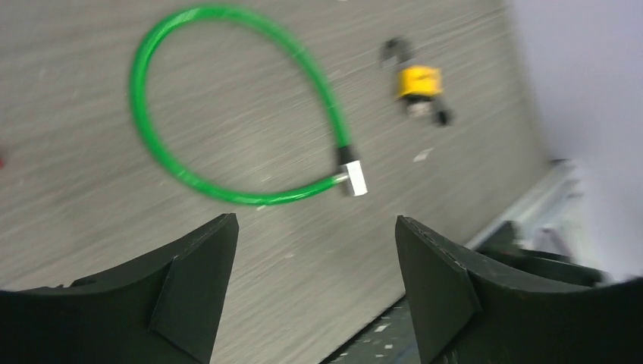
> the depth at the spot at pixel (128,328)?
About 6.6 cm.
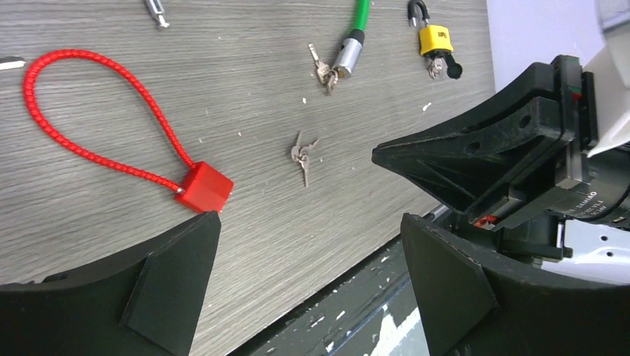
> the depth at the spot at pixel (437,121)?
About 49.2 cm.
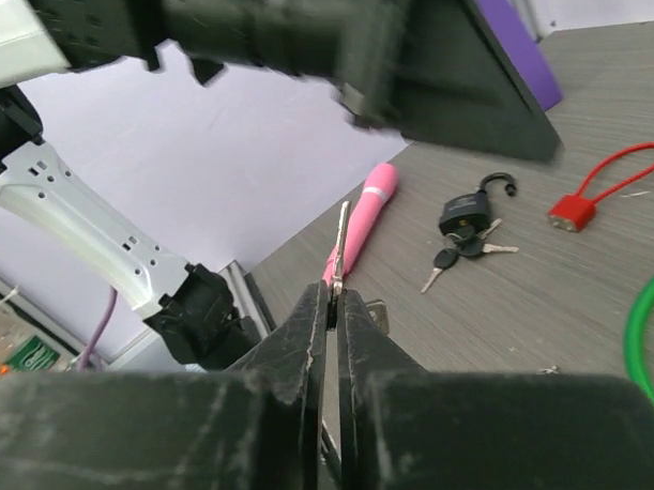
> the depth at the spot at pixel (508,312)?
About 41.6 cm.
